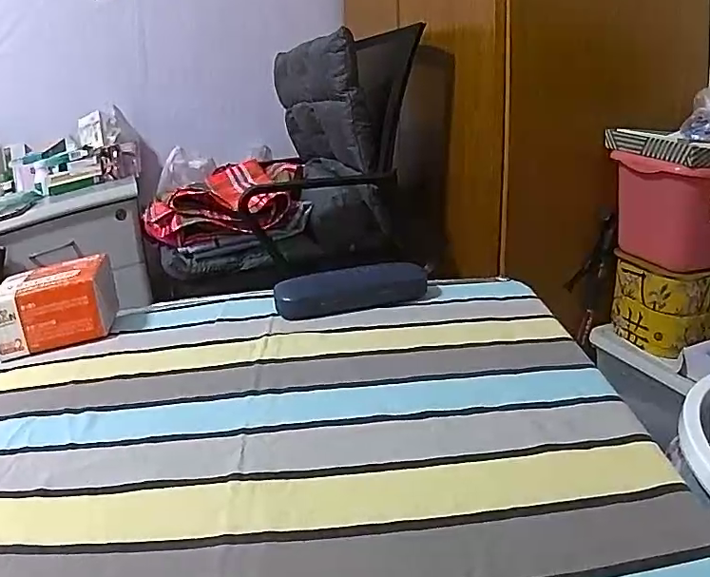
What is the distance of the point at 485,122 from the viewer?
3.316 ft

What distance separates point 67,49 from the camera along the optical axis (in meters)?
1.36

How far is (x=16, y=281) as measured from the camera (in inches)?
21.13

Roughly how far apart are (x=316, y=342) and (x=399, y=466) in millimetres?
187

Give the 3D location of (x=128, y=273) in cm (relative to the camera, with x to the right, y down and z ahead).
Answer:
(-45.7, -5.1, 113.7)

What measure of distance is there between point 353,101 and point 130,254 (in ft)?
1.71

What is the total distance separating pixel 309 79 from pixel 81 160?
546mm

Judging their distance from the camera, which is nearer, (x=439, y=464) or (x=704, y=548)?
(x=704, y=548)

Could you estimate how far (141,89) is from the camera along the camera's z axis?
4.798 feet

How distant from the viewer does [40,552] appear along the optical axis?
0.26 meters

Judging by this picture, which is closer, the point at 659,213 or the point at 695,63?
the point at 659,213

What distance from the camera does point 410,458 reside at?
0.32 meters

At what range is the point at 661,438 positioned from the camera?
3.244 feet

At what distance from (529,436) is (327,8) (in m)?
1.55

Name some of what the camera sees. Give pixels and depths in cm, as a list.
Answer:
- orange box (50, 306): 51.4 cm
- tabletop (272, 461): 32.6 cm
- dark blue case (350, 290): 54.3 cm

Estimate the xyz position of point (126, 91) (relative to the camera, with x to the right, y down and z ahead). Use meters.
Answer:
(-0.610, -0.564, 1.449)

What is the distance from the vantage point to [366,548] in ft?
0.83
